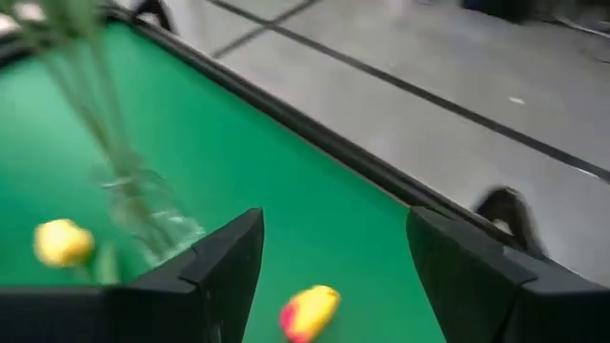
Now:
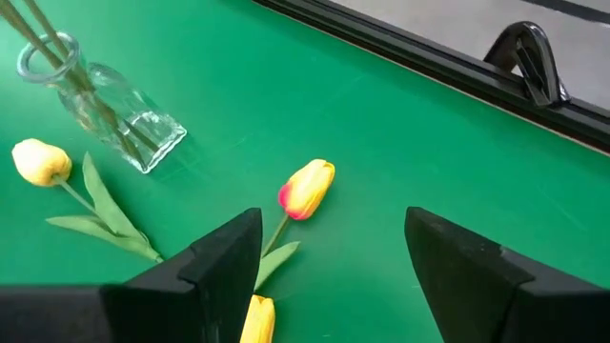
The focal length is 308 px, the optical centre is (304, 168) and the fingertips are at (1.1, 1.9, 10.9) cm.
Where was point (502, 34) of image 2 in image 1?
[489, 196]
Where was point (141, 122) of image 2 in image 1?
[168, 222]
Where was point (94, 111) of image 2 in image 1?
[135, 212]
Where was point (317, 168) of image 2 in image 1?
[322, 295]
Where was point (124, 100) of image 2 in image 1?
[162, 204]
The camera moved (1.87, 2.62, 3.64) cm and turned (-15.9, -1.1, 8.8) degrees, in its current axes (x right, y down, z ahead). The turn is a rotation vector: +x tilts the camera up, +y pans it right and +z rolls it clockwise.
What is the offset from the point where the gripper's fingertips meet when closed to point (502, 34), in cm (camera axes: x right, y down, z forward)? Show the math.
In image 1: (489, 196)
Lens distortion: small
With the camera's turn undone = (489, 196) rotated by (15.9, 1.1, -8.8) degrees = (498, 79)
Parallax in y = 79 - 34 = 45 px
Pixels from centre = 79 - 168 = -89 px
Depth = (focal length * move down - pixels from centre * move ahead) / parallax = (308 * 2.62 - (-89) * 3.64) / 45 = (806.96 - (-323.96)) / 45 = 1130.92 / 45 = 25.1 cm
Right of the camera ≈ 16.4 cm
Down from the camera ≈ -11.0 cm
From the fingertips = (right, down, depth) - fingertips = (16.4, -11.0, 25.1) - (1.1, 1.9, 10.9) = (15.3, -12.9, 14.2) cm
Between the fingers? no
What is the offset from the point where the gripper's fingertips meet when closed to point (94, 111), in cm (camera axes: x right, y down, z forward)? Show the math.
In image 1: (135, 212)
Lens distortion: small
With the camera's turn undone = (135, 212) rotated by (15.9, 1.1, -8.8) degrees = (147, 151)
Parallax in x = 147 - 94 = 53 px
Pixels from centre = 147 - 304 = -157 px
Depth = (focal length * move right - pixels from centre * move ahead) / parallax = (308 * 1.87 - (-157) * 3.64) / 53 = (575.96 - (-571.48)) / 53 = 1147.44 / 53 = 21.6 cm
Right of the camera = (x - centre x) * depth / focal length = (94 - 304) * 21.6 / 308 = -14.7 cm
Down from the camera = (y - centre y) * depth / focal length = (111 - 168) * 21.6 / 308 = -4.0 cm
From the fingertips = (right, down, depth) - fingertips = (-14.7, -4.0, 21.6) - (1.1, 1.9, 10.9) = (-15.8, -5.9, 10.7) cm
Between the fingers? no
